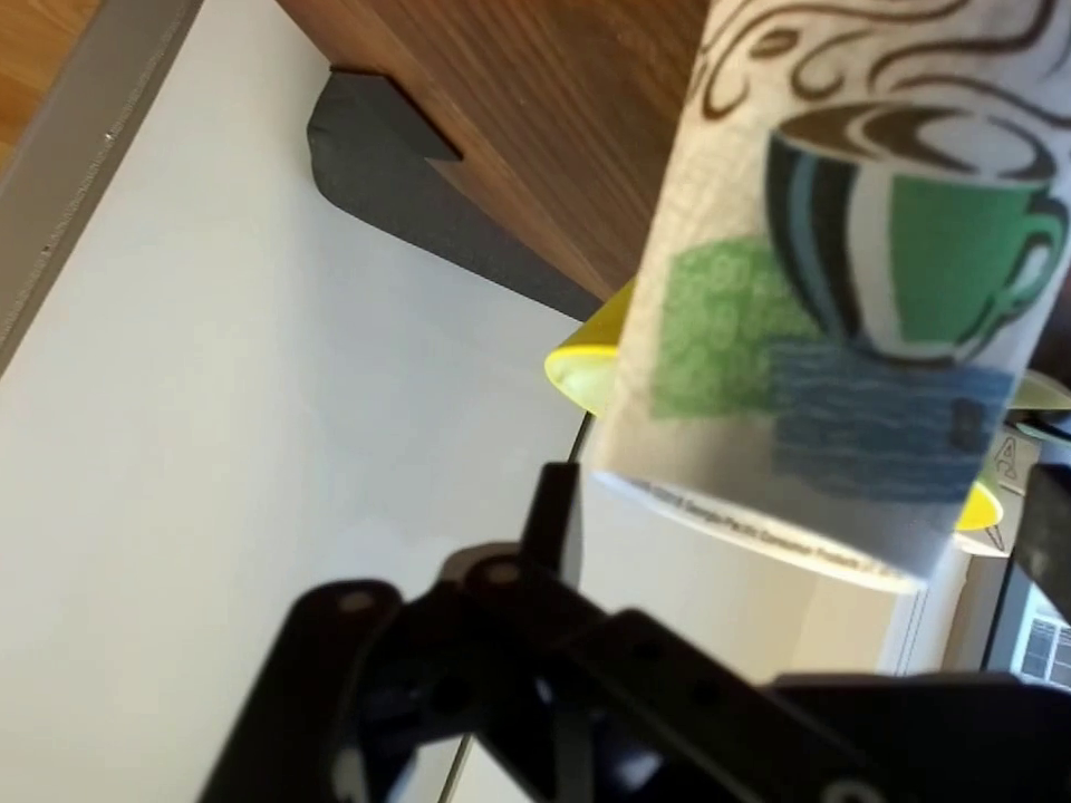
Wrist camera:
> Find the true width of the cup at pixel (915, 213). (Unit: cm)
Somewhere near 4.5 cm.
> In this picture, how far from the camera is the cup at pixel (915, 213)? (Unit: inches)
4.4 in or so.
